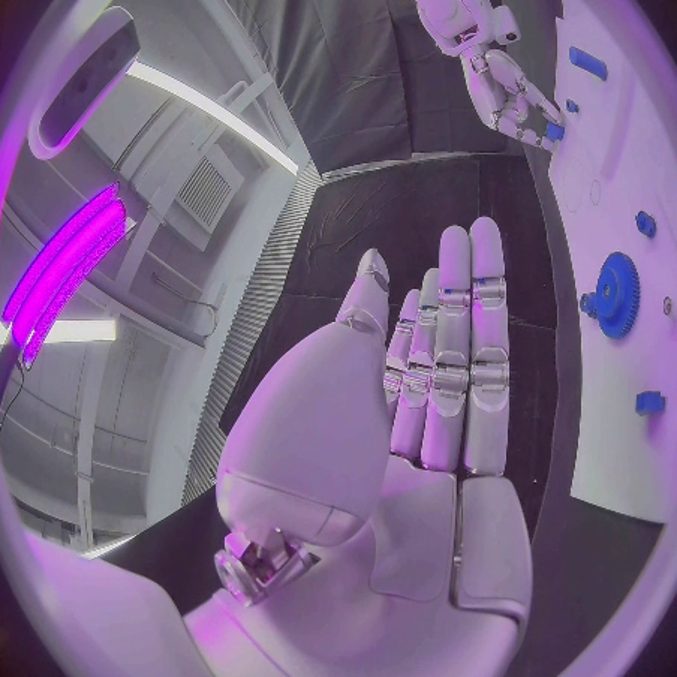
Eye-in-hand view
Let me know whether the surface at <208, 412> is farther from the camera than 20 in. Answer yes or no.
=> Yes
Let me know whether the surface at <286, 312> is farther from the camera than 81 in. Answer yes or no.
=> No
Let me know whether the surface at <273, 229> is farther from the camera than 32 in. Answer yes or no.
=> Yes
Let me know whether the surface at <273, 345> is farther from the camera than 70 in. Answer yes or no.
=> No
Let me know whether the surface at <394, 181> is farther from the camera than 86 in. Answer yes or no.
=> No
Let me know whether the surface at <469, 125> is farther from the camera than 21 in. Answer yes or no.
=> Yes
